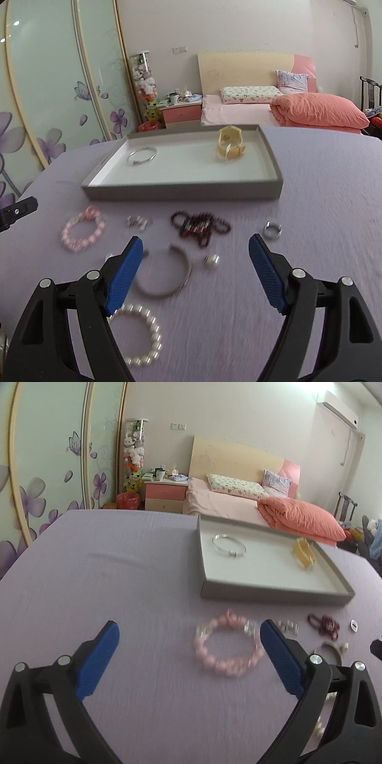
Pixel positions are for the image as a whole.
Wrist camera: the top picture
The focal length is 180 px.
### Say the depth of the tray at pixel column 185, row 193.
~248 mm

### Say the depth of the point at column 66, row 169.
~441 mm

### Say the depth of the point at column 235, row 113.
~1394 mm

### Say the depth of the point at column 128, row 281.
~83 mm

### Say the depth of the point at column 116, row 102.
~1684 mm

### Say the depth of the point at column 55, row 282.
~175 mm

